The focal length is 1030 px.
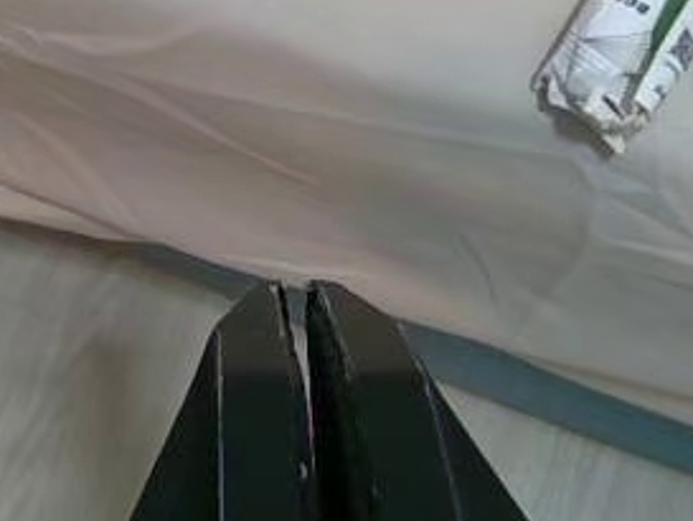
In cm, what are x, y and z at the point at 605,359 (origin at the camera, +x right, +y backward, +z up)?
(9.9, -41.3, -3.7)

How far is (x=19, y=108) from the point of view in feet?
1.369

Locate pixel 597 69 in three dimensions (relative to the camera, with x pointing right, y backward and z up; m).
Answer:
(0.071, -0.298, 0.055)

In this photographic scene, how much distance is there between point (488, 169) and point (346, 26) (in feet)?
0.211

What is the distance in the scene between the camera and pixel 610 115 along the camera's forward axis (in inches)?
11.83

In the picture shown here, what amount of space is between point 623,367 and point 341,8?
0.190m

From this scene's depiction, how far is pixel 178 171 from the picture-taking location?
40.9 cm

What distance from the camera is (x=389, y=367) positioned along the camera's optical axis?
0.285 feet

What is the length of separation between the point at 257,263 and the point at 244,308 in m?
0.353

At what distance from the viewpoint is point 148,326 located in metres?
0.717

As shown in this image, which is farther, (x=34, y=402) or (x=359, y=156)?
(x=34, y=402)

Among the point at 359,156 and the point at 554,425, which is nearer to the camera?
the point at 359,156

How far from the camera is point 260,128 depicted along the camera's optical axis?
354 mm

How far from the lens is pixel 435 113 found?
0.316 metres

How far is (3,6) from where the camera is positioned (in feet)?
1.128

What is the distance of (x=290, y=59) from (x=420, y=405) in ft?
0.823

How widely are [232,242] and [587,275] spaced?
0.153m

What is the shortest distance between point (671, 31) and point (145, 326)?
0.491 meters

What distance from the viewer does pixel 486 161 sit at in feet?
1.073

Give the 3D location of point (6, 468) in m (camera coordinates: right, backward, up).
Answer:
(-0.233, -0.688, -0.143)
